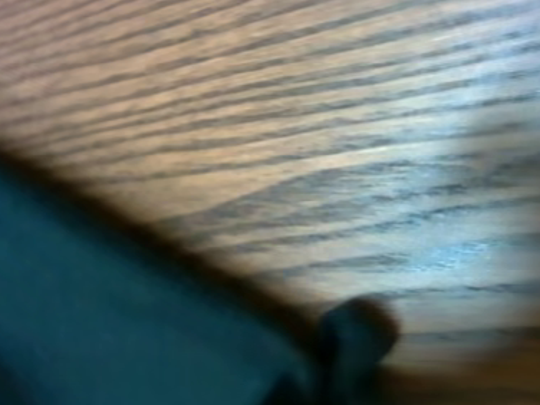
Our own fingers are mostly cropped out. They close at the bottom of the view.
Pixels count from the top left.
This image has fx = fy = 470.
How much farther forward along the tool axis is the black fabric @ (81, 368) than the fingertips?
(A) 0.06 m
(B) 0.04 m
(B) 0.04 m
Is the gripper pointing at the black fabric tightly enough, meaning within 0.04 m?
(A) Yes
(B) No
(B) No
